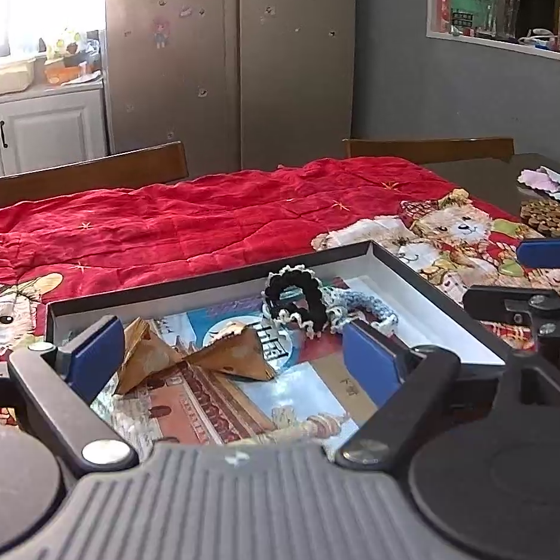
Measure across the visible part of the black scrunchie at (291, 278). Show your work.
True size ≈ 5.4 cm
Edge pixels: (265, 286), (323, 305)
Size in the image = √((323 − 265)² + (305 − 286)²) = 61 px
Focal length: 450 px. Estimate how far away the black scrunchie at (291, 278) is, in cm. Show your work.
Distance from the camera = focal length × true size ÷ size in the image = 450 × 5.4 ÷ 61 = 39.8 cm
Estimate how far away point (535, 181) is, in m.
0.72
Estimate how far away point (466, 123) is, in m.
1.21
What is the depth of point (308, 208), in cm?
60.1
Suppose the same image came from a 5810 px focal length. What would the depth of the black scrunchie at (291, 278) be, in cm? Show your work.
Distance from the camera = focal length × true size ÷ size in the image = 5810 × 5.4 ÷ 61 = 514.3 cm
